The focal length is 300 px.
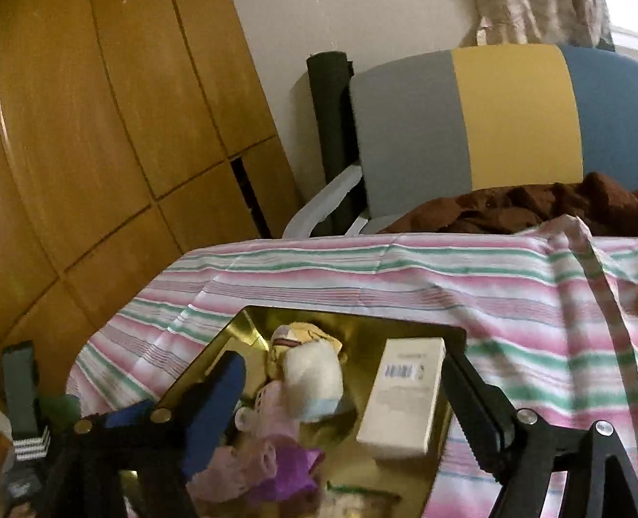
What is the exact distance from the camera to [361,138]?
3.154 ft

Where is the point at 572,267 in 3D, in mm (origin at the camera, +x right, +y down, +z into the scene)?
(322, 6, 280)

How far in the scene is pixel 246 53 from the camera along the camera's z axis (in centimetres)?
114.5

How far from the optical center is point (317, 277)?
1.506ft

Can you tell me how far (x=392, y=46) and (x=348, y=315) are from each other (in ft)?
3.708

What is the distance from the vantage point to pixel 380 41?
0.940 meters

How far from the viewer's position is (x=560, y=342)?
21.8cm

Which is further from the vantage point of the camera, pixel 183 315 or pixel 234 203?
pixel 234 203

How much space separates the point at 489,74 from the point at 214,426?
1.000 meters

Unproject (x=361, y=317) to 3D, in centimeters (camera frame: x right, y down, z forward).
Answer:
(4.1, 5.6, 28.3)

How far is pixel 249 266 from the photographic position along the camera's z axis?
578 millimetres

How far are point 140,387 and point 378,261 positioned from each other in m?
0.415

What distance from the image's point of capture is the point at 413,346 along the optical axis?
22.6cm

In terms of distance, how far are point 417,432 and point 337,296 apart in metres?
0.250

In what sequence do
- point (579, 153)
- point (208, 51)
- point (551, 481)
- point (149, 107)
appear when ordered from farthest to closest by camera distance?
point (208, 51), point (149, 107), point (579, 153), point (551, 481)

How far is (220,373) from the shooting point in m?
0.099

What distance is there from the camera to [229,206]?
1.131 m

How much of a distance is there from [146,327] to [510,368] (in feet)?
1.948

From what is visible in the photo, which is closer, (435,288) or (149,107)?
(435,288)

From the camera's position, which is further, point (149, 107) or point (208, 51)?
point (208, 51)

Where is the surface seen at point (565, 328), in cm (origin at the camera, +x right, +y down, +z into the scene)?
(25.7, 7.1, 22.7)

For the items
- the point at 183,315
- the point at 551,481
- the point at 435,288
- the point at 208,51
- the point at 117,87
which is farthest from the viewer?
the point at 208,51

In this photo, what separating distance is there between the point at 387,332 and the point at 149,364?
38.2cm
